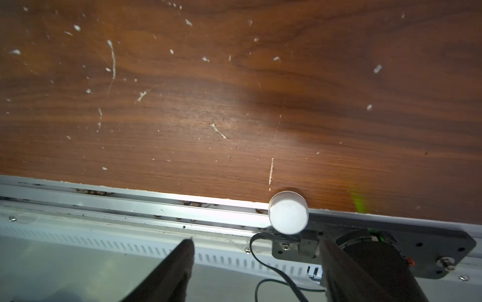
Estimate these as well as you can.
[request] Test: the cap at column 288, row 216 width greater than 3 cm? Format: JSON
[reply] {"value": true}
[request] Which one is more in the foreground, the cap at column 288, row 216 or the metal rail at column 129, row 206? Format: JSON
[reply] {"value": "cap"}
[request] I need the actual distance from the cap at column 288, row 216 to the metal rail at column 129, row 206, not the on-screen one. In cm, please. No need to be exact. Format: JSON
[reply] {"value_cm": 19}
